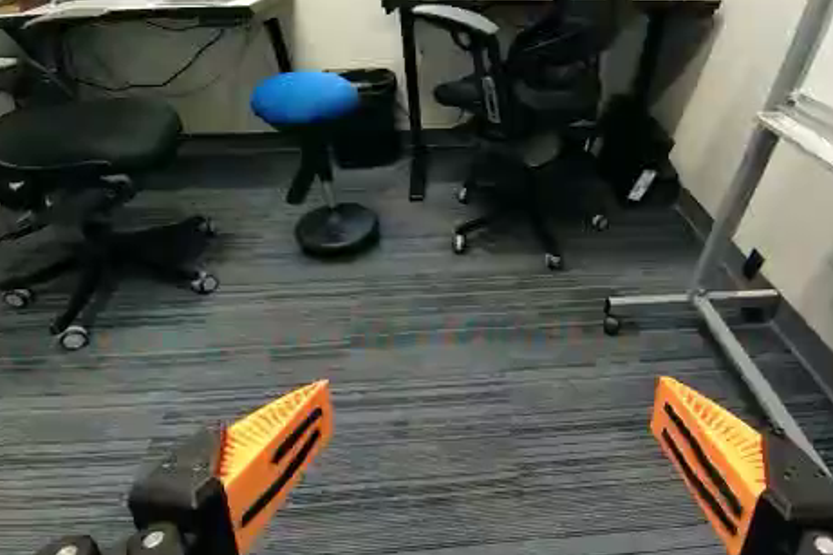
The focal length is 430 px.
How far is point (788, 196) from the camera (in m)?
1.308
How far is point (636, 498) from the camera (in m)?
0.985
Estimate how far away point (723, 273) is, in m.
1.570
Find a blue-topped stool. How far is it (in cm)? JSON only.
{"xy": [304, 103], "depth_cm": 124.9}
